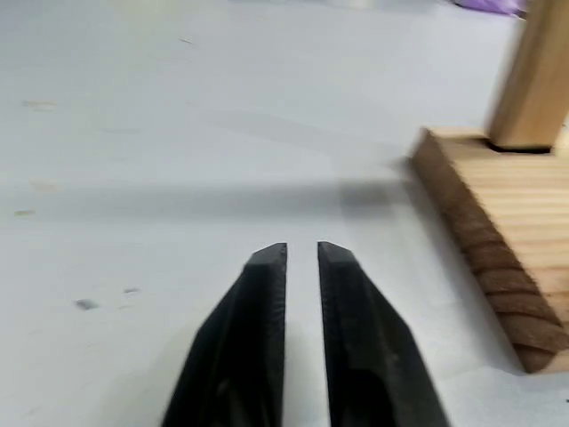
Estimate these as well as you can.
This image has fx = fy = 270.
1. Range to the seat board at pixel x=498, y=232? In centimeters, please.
Somewhere near 12.8 cm.
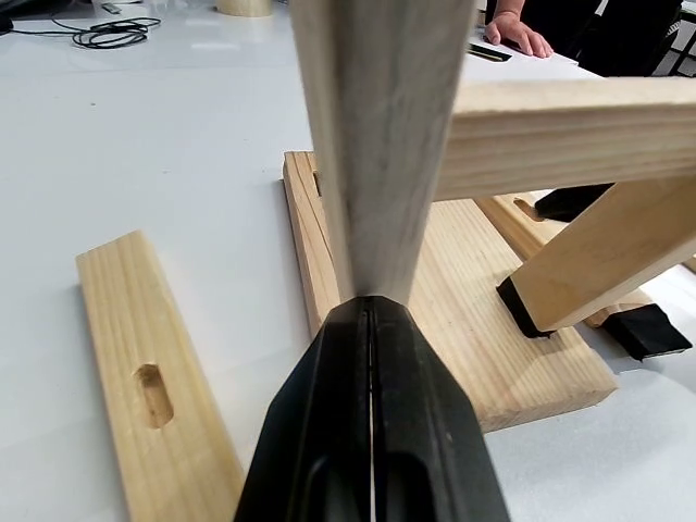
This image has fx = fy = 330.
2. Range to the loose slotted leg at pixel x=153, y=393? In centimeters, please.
Somewhere near 13.9 cm.
